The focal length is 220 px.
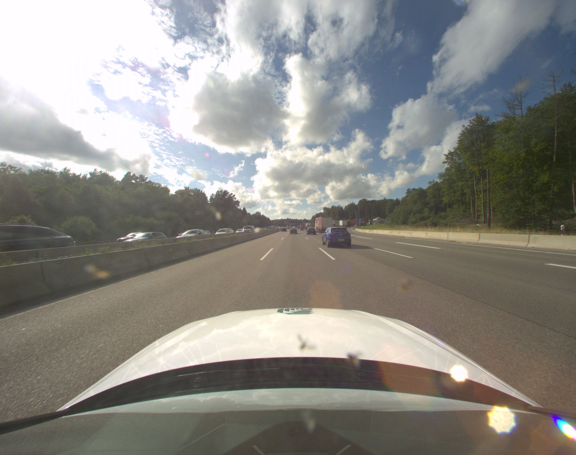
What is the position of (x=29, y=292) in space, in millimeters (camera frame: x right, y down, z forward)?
(-5834, 1464, 4795)

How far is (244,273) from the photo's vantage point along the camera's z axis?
7.17 metres

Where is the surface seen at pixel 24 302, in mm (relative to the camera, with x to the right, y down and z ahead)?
(-5672, 1602, 4567)

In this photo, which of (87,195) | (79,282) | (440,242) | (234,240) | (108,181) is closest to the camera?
(79,282)

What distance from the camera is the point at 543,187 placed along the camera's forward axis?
100ft

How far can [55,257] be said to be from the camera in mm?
6200

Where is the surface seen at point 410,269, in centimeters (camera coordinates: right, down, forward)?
(410, 149, 745)

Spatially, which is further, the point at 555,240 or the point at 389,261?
the point at 555,240

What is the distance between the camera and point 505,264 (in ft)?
26.4

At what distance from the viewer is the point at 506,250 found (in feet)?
41.0

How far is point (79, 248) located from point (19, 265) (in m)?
2.88

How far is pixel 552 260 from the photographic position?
8.85 metres

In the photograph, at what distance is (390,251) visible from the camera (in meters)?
13.1

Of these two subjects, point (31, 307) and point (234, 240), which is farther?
point (234, 240)

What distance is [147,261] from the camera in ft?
28.6

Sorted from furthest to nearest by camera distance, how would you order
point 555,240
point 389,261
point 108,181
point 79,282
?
point 108,181
point 555,240
point 389,261
point 79,282

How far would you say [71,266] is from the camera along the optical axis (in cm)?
584

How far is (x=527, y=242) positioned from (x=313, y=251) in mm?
13246

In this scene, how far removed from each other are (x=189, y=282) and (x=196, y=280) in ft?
0.76

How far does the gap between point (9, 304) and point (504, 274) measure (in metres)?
12.3

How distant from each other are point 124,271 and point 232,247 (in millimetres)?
9946

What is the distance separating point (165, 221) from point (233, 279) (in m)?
62.6
